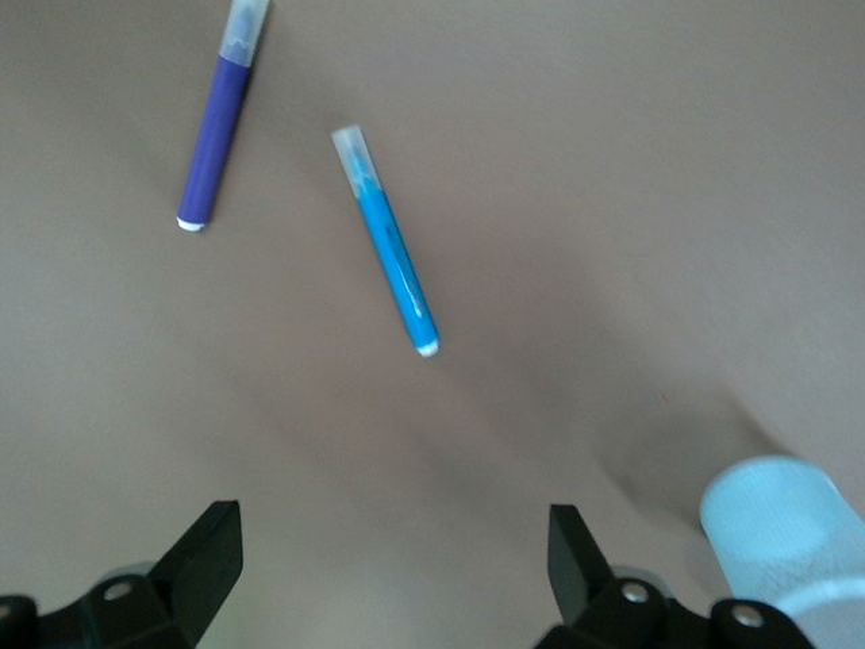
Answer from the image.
(1) How much do I need to move up or down, in my own frame, to center the gripper on the purple marker near x=218, y=122? Reply in plain English.
Solution: 0.154 m up in the wrist view.
(2) How much do I need to move up or down, in my own frame, to center the gripper on the blue marker near x=388, y=244? Reply in plain English.
Solution: 0.090 m up in the wrist view.
(3) How much do I need to move up or down, in my own frame, to center the gripper on the blue cup? Reply in plain English.
Solution: 0.058 m down in the wrist view.
(4) Do I correct left or right to get aligned with the purple marker near x=218, y=122? Reply in plain English.
Solution: Pretty sure it's left.
(5) Gripper needs to go left or right to reach the blue cup? Reply in plain English.
Solution: It's right for the blue cup.
(6) Left or right: which way must the jaws travel to line up with the blue marker near x=388, y=244? Reply in plain English.
Solution: left
(7) How far must the jaws travel forward to reach the level of the blue marker near x=388, y=244? Reply in plain English.
Solution: Something like 0.137 m.
